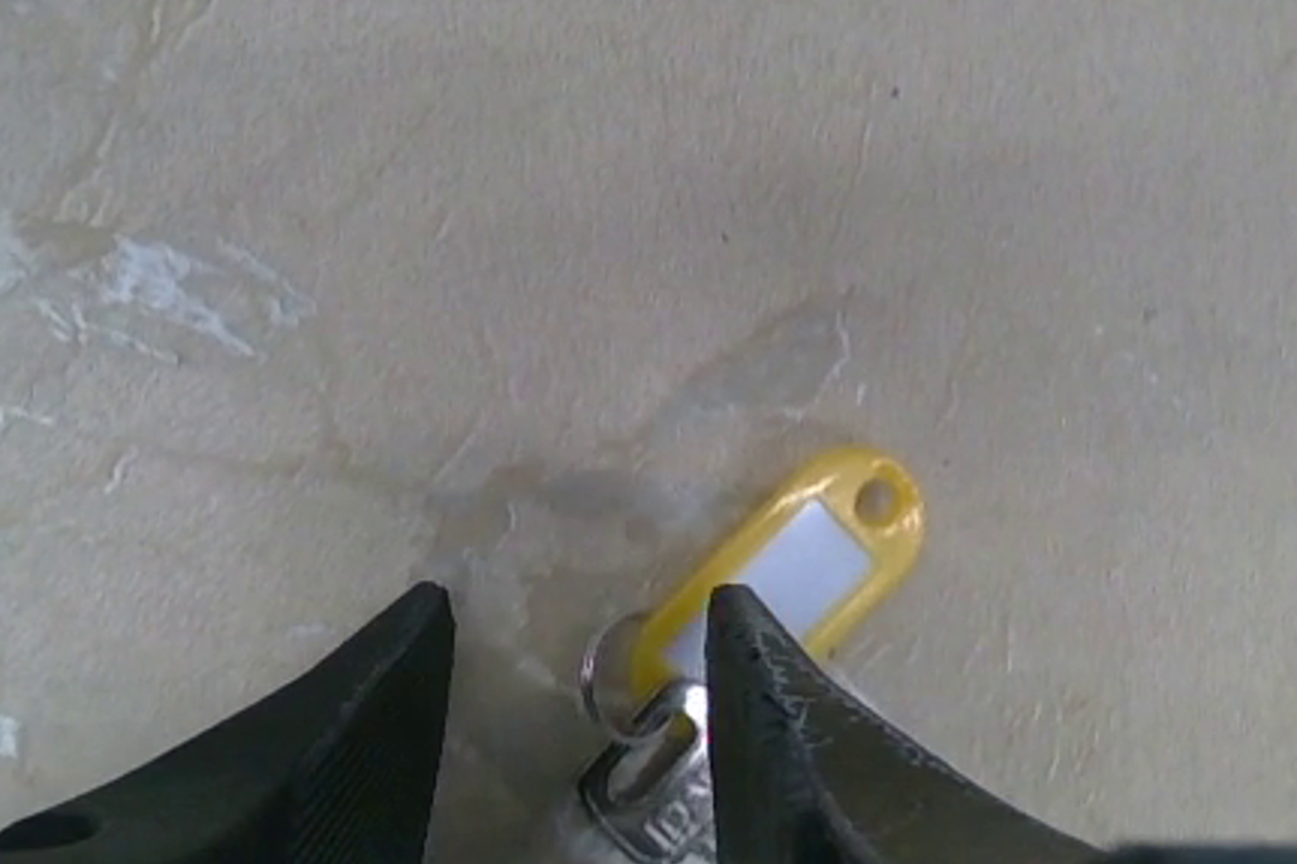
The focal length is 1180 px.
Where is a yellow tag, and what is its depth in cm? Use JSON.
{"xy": [826, 549], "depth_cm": 16.5}
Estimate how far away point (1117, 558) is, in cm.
18.0
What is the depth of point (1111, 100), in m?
0.181
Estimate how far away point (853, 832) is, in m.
0.074
